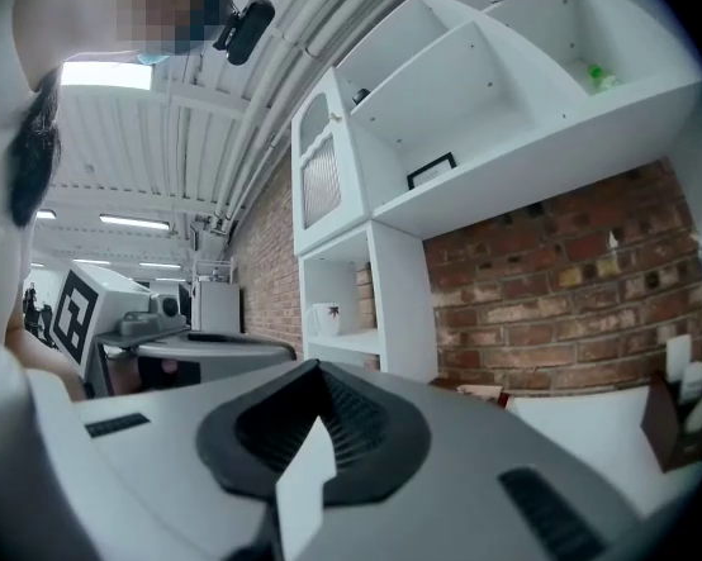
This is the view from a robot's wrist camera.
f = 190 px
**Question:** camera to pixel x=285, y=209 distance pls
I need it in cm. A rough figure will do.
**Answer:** 138

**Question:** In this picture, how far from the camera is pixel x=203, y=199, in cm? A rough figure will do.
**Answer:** 234

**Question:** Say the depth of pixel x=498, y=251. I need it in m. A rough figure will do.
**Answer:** 0.45

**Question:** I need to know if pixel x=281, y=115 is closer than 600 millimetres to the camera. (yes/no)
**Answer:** No

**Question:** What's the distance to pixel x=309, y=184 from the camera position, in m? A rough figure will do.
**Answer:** 0.53

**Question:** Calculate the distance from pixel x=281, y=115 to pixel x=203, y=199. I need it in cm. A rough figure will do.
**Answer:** 209

